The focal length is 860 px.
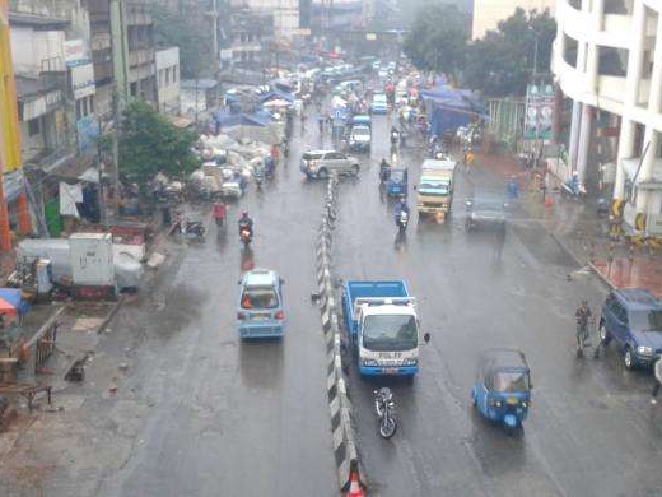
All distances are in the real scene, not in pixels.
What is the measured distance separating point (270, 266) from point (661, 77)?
17.6 meters

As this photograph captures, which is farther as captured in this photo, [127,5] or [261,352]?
[127,5]

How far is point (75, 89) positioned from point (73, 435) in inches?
1034

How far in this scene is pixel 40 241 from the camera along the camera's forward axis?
88.4ft

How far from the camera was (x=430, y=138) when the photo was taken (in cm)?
6249

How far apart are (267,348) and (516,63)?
153ft

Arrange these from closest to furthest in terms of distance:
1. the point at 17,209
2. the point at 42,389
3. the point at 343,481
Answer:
the point at 343,481 → the point at 42,389 → the point at 17,209

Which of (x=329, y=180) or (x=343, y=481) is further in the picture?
(x=329, y=180)

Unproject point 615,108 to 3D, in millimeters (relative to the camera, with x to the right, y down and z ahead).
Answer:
(13358, -6547, 39692)

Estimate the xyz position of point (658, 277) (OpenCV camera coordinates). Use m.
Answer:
(11.25, 0.98, 28.95)

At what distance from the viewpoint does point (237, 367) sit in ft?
68.9

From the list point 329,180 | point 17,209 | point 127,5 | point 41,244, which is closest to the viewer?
point 41,244

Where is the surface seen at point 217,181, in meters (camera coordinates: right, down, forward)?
(-5.40, -3.18, 41.00)

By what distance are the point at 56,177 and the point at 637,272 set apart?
2170cm

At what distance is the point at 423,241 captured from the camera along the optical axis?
33.7 m

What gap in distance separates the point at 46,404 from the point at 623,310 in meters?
14.0

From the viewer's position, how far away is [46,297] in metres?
25.6

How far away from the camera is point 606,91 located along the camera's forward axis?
4131 cm

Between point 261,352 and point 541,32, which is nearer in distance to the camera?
point 261,352

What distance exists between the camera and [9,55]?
29.5 meters

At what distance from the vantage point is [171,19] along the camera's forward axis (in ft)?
234

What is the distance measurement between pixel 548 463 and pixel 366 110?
64.7m

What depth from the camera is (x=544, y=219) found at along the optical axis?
37924 millimetres
